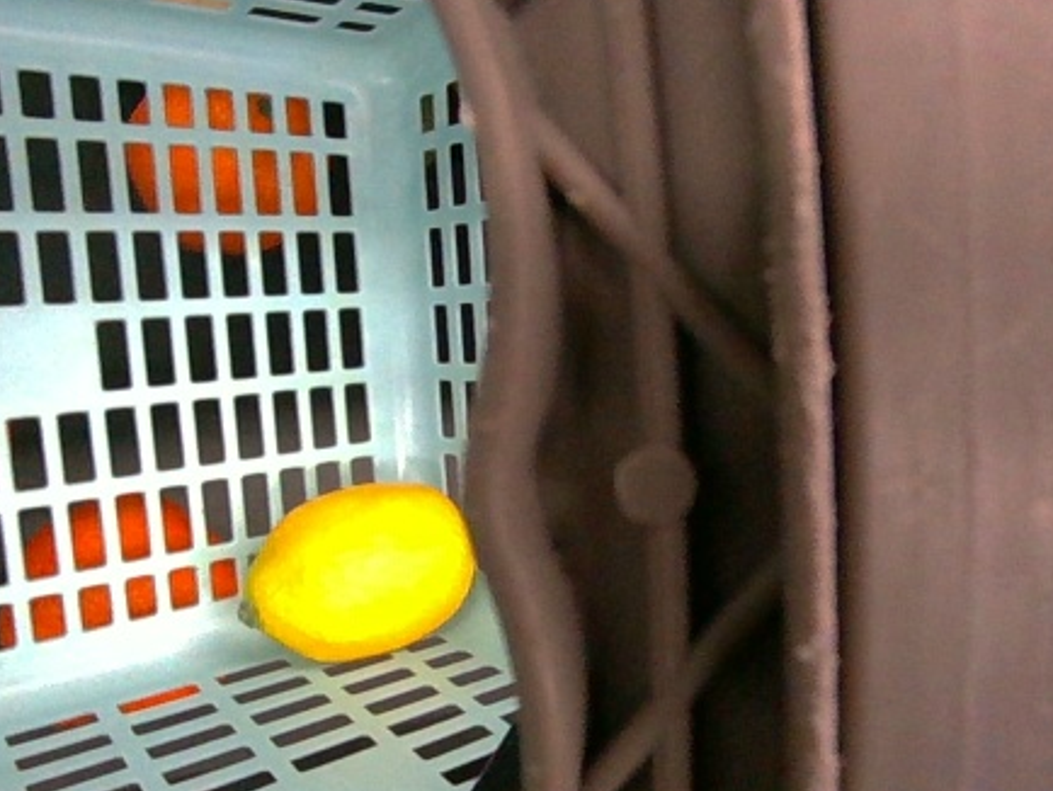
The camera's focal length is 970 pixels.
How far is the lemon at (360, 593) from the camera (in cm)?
30.6
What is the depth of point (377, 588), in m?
0.299
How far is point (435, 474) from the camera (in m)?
0.343
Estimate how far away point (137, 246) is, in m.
0.304
